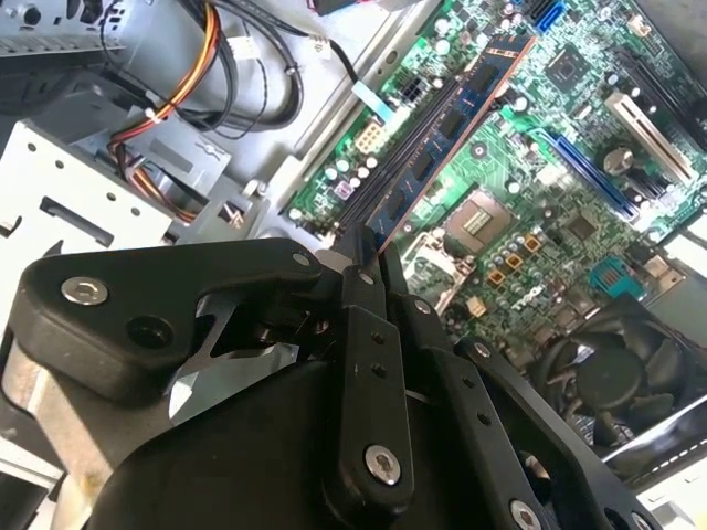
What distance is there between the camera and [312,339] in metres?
0.113

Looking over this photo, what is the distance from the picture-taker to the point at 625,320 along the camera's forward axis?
29.1cm

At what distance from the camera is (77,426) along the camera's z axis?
0.061 m

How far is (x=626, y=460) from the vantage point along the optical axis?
0.822ft

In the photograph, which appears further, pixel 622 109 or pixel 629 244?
pixel 629 244

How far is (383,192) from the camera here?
312mm

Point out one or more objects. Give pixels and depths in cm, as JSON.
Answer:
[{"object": "ram", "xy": [452, 124], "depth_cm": 14.9}]

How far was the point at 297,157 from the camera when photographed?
318 millimetres

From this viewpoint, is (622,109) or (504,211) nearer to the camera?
(622,109)

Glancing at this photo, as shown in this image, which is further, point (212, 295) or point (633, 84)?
point (633, 84)

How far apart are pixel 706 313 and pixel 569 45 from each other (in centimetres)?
19.4

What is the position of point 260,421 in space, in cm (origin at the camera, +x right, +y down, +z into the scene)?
(-1.5, 2.5, 6.9)

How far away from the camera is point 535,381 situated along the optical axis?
0.322m

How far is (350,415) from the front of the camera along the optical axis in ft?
0.221

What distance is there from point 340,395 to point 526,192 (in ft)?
0.945

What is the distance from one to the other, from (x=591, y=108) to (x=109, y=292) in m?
0.317

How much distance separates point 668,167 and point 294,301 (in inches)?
12.06

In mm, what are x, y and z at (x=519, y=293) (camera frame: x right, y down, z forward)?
(135, 23, 352)
